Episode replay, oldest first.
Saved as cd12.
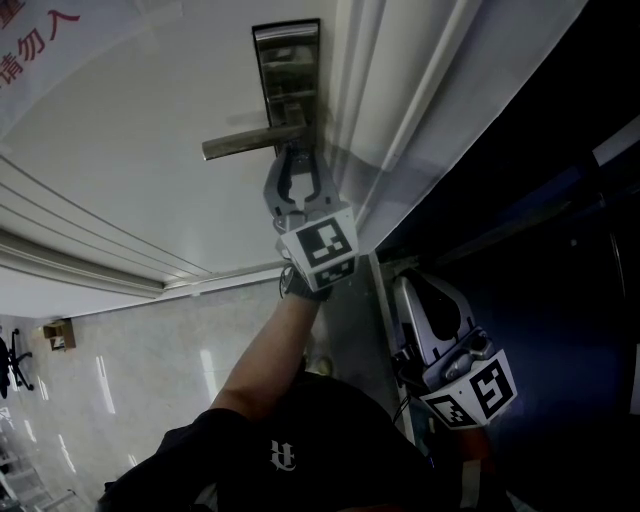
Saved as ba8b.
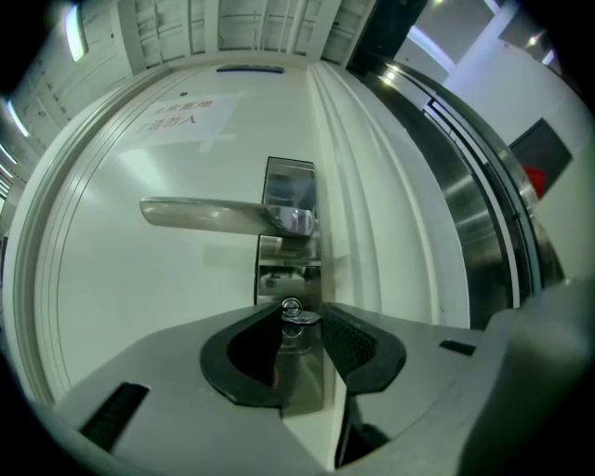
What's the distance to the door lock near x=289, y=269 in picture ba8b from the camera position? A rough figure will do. Roughly 13 cm.
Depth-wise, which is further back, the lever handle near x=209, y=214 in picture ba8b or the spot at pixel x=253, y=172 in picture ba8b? Probably the spot at pixel x=253, y=172 in picture ba8b.
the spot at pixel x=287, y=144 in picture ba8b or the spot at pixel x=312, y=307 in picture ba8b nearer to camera The spot at pixel x=312, y=307 in picture ba8b is the nearer one.
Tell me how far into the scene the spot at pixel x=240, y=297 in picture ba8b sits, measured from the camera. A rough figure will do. Close to 12 cm.
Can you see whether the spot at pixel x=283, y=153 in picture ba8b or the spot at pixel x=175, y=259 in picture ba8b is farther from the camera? The spot at pixel x=283, y=153 in picture ba8b lies farther out.
